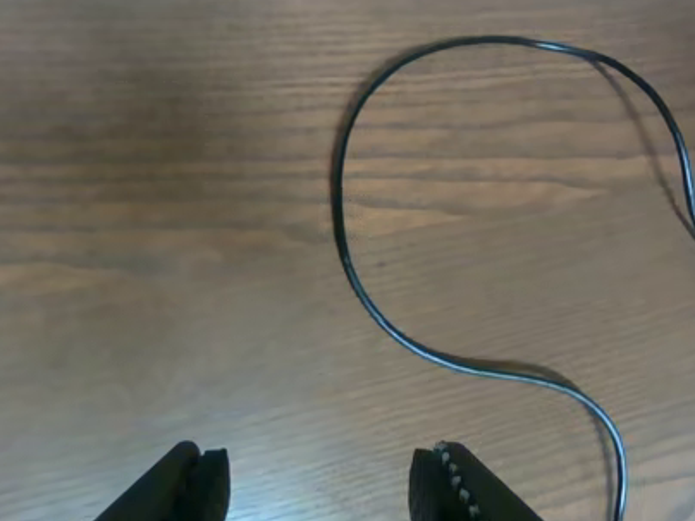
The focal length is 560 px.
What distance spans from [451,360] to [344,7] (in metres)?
0.210

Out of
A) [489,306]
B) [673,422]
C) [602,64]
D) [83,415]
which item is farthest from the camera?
[602,64]

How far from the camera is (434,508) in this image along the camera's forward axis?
0.289 ft

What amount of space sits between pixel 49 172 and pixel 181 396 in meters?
0.124

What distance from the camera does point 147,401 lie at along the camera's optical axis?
0.831 feet

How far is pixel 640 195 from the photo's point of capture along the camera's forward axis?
368mm

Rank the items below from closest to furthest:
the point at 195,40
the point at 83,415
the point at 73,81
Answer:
1. the point at 83,415
2. the point at 73,81
3. the point at 195,40

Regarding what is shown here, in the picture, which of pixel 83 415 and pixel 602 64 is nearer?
pixel 83 415

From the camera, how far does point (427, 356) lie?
29.8 cm

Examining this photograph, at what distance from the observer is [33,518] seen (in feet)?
0.755

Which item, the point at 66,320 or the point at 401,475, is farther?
the point at 401,475

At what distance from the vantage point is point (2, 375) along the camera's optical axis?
0.237m

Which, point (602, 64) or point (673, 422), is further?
point (602, 64)

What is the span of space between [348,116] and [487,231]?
0.339 ft

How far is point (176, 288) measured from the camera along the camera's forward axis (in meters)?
0.268

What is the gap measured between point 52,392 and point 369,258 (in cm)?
16.7

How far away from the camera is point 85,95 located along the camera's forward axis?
0.895 feet

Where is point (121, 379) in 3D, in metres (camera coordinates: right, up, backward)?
(-0.105, -0.055, -0.252)

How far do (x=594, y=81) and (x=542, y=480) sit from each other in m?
0.252

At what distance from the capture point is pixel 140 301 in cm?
26.1

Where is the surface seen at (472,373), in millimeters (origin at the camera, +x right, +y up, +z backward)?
(67, -62, -305)

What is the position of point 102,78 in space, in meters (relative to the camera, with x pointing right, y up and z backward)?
(-0.123, 0.092, -0.277)

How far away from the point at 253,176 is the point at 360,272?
7.5 cm
